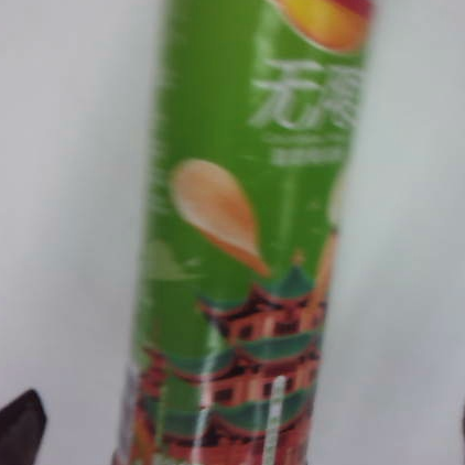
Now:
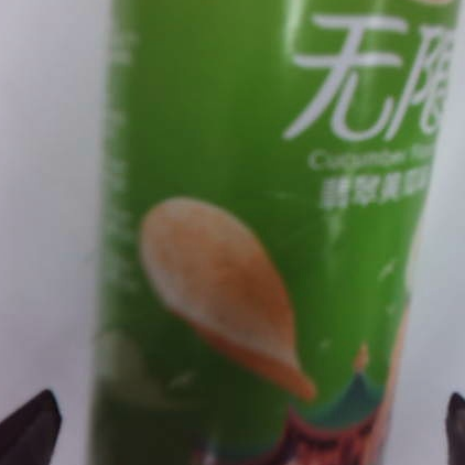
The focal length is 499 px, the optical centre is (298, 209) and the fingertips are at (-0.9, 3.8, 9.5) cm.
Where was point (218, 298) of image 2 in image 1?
[213, 214]
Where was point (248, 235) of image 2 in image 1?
[230, 179]
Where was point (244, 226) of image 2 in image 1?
[228, 174]
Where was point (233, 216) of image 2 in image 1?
[222, 168]
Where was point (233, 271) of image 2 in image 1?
[222, 199]
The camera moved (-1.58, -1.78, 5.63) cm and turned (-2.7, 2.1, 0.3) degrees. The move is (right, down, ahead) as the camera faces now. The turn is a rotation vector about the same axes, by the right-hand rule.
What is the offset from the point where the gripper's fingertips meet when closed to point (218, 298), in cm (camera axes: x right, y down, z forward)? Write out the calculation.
Same point in image 1: (213, 214)
Lens distortion: small
Without the rotation = (213, 214) rotated by (2.7, -2.1, -0.3) degrees = (194, 191)
Parallax in y = 191 − 298 = -107 px
Pixels from centre = 191 − 209 = -18 px
Depth = (focal length × move down − pixels from centre × move ahead) ÷ parallax = (499 × (-1.78) − (-18) × 5.63) ÷ (-107) = (-888.22 − (-101.34)) ÷ (-107) = -786.88 ÷ (-107) = 7.4 cm
Right of the camera = (x − centre x) × depth ÷ focal length = (218 − 298) × 7.4 ÷ 499 = -1.2 cm
Down from the camera = (y − centre y) × depth ÷ focal length = (298 − 209) × 7.4 ÷ 499 = 1.3 cm
Offset = (right, down, depth) − fingertips = (-1.2, 1.3, 7.4) − (-0.9, 3.8, 9.5) = (-0.3, -2.5, -2.1) cm
Between the fingers? no
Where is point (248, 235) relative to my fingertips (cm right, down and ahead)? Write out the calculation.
Same point in image 1: (230, 179)
Lens distortion: small
Without the rotation = (230, 179) rotated by (2.7, -2.1, -0.3) degrees = (211, 155)
Parallax in y = 155 − 235 = -80 px
Pixels from centre = 155 − 209 = -54 px
Depth = (focal length × move down − pixels from centre × move ahead) ÷ parallax = (499 × (-1.78) − (-54) × 5.63) ÷ (-80) = (-888.22 − (-304.02)) ÷ (-80) = -584.2 ÷ (-80) = 7.3 cm
Right of the camera = (x − centre x) × depth ÷ focal length = (248 − 298) × 7.3 ÷ 499 = -0.7 cm
Down from the camera = (y − centre y) × depth ÷ focal length = (235 − 209) × 7.3 ÷ 499 = 0.4 cm
Offset = (right, down, depth) − fingertips = (-0.7, 0.4, 7.3) − (-0.9, 3.8, 9.5) = (0.2, -3.4, -2.2) cm
Between the fingers? no
